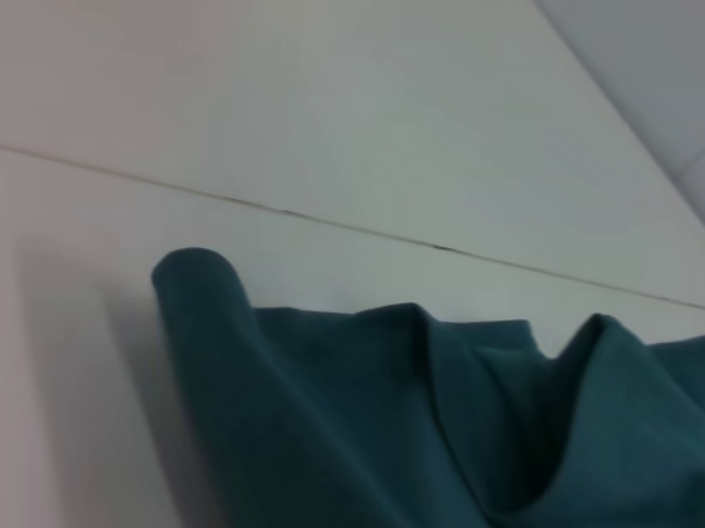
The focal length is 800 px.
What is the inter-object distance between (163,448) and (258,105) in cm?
23.1

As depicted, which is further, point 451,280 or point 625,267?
point 625,267

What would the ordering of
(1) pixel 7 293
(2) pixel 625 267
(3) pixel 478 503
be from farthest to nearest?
1. (2) pixel 625 267
2. (3) pixel 478 503
3. (1) pixel 7 293

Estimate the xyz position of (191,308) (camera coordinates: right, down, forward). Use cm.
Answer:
(-5.4, 1.5, 26.8)

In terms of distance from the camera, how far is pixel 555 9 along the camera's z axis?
1.007 meters

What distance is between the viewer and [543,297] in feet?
1.602

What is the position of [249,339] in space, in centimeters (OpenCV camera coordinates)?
(-3.4, 2.5, 26.6)

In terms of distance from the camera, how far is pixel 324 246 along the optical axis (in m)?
0.381

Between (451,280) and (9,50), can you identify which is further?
(451,280)

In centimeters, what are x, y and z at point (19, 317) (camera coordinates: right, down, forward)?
(-10.4, 1.7, 25.2)

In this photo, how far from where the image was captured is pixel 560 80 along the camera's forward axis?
33.92 inches

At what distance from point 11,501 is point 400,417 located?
14.9 centimetres

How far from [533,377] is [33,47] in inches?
10.27

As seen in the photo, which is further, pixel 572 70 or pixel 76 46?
pixel 572 70

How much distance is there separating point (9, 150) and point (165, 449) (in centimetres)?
12.9

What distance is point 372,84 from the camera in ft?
1.793

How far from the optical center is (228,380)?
0.839 ft

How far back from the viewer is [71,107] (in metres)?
0.337

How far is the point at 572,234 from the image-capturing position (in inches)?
23.13

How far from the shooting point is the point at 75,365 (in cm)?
25.2

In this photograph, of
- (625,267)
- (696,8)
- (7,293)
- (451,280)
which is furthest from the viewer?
(696,8)

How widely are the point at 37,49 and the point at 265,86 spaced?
13.4 cm

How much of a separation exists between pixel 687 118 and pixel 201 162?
67.2cm
